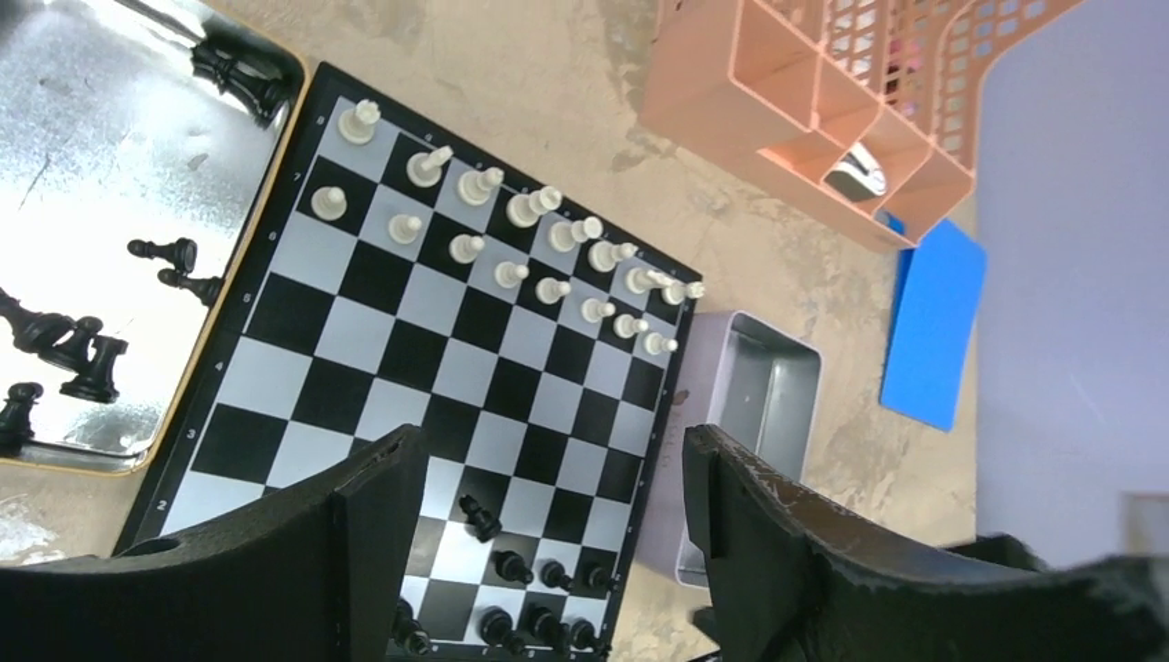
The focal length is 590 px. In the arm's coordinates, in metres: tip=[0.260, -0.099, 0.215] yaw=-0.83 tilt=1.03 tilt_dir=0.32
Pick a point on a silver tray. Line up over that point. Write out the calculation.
Silver tray: pixel (97, 166)
Spot straight below the gripper: (367, 406)
Error right in the image ≈ -0.114 m
Error up in the image ≈ 0.105 m
Image right, in the arm's axes = (cos(yaw), sin(yaw)) = (cos(-0.83), sin(-0.83)) = (0.675, -0.738)
Image up, in the arm's axes = (-sin(yaw), cos(yaw)) = (0.738, 0.675)
Move = error right × image right + error up × image up = -0.114 × (0.675, -0.738) + 0.105 × (0.738, 0.675) = (0.001, 0.155) m
New position = tip + move = (0.260, -0.099) + (0.001, 0.155) = (0.261, 0.056) m
Length of the move = √(0.001² + 0.155²) = 0.155 m
Lined up before the move (within 0.02 m)? 0.155 ≥ 0.02, so no
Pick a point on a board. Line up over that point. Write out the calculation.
Board: pixel (414, 317)
Spot straight below the gripper: (367, 406)
Error right in the image ≈ 0.023 m
Error up in the image ≈ 0.047 m
Image right, in the arm's axes = (cos(yaw), sin(yaw)) = (cos(-0.83), sin(-0.83)) = (0.675, -0.738)
Image up, in the arm's axes = (-sin(yaw), cos(yaw)) = (0.738, 0.675)
Move = error right × image right + error up × image up = 0.023 × (0.675, -0.738) + 0.047 × (0.738, 0.675) = (0.050, 0.015) m
New position = tip + move = (0.260, -0.099) + (0.050, 0.015) = (0.310, -0.084) m
Length of the move = √(0.050² + 0.015²) = 0.052 m
Lined up before the move (within 0.02 m)? 0.052 ≥ 0.02, so no
